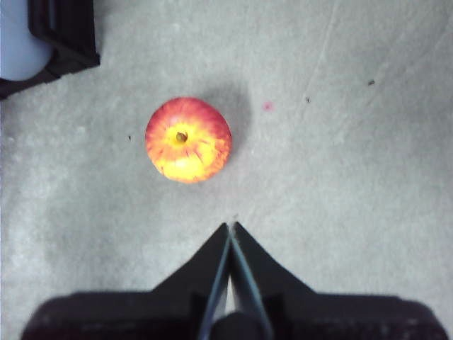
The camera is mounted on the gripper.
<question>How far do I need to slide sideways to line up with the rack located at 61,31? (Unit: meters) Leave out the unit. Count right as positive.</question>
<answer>-0.184</answer>
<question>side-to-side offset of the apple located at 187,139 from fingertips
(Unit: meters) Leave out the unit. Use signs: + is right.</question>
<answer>-0.036</answer>
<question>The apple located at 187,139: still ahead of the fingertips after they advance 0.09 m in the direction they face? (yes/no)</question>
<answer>Yes.</answer>
